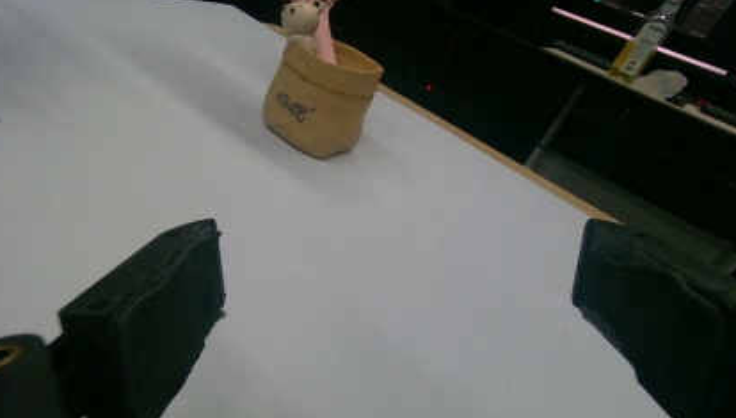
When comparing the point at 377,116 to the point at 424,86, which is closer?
the point at 377,116

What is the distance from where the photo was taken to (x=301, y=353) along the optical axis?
0.561 feet

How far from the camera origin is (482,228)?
0.31m

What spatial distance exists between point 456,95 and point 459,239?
1.65 meters

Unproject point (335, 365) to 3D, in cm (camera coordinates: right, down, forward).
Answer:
(-1.5, 7.0, 17.2)

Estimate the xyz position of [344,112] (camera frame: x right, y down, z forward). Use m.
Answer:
(-0.018, -0.074, 0.298)

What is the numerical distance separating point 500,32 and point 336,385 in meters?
1.14

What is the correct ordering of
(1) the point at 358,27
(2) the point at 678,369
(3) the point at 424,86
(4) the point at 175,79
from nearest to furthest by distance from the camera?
1. (2) the point at 678,369
2. (4) the point at 175,79
3. (1) the point at 358,27
4. (3) the point at 424,86

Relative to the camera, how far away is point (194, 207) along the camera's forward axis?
0.22 m

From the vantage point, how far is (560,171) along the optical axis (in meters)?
1.62

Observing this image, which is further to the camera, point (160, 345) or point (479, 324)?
point (479, 324)

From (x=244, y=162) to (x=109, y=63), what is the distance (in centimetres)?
17.2

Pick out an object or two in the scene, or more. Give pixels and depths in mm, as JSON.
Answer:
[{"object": "bottle", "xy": [637, 43], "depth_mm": 1068}, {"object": "holder", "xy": [320, 98], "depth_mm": 288}]

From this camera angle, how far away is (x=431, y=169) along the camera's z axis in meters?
0.37

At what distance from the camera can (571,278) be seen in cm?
29.7

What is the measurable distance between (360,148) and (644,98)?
3.052 feet

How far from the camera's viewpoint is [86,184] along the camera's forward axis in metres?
0.21

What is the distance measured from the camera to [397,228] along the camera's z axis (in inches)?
10.75
